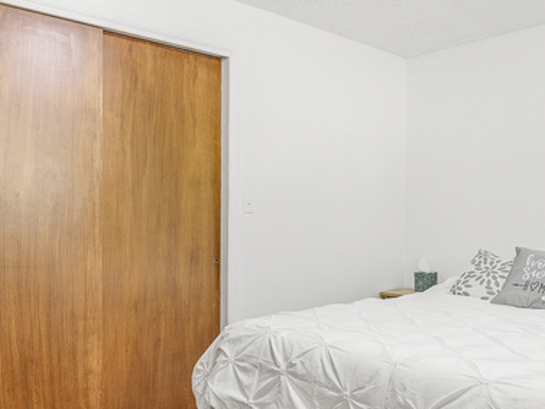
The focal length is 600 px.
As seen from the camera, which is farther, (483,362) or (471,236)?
(471,236)

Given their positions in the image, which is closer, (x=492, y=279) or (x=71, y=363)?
(x=71, y=363)

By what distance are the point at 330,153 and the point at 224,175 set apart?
907 mm

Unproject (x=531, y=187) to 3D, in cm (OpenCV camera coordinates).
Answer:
(162, -8, 388)

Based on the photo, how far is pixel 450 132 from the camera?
14.2 ft

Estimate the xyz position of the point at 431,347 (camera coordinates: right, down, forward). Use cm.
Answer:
(55, 50, 205)

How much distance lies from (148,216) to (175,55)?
2.81 feet

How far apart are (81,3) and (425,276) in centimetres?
275

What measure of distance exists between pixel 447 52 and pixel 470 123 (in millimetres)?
555

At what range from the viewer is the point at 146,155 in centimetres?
306

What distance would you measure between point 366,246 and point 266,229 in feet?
3.22

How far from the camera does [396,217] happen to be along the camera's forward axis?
4.52 metres

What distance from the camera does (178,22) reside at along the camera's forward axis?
3.21m

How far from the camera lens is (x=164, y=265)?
3101mm

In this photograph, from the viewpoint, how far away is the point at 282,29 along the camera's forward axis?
3.78 meters

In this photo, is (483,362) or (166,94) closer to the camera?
(483,362)

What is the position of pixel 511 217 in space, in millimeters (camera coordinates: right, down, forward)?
(1534, 110, 3965)

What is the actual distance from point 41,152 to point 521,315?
2.31 m

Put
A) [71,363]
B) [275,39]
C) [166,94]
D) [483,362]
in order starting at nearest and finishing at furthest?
[483,362] → [71,363] → [166,94] → [275,39]

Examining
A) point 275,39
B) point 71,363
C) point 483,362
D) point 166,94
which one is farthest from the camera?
point 275,39

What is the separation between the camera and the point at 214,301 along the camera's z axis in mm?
3330

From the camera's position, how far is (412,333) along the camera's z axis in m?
2.31

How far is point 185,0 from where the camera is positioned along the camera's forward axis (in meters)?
3.28
